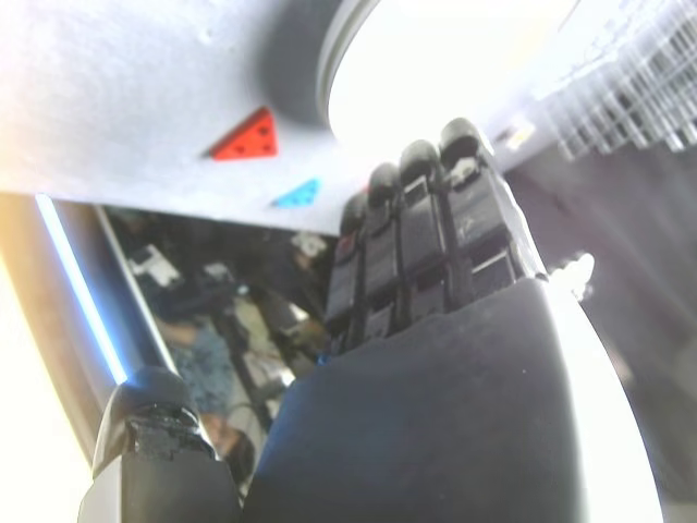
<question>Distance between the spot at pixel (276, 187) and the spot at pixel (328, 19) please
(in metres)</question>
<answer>0.186 metres</answer>
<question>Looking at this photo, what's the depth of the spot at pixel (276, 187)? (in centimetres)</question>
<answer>36.0 centimetres</answer>
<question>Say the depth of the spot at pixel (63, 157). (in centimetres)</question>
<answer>18.8 centimetres</answer>
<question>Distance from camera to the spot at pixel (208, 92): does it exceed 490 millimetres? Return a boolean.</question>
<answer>False</answer>
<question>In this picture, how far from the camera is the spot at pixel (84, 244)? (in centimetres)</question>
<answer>48.7 centimetres</answer>
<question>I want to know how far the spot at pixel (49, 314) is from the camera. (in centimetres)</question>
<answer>41.0 centimetres</answer>
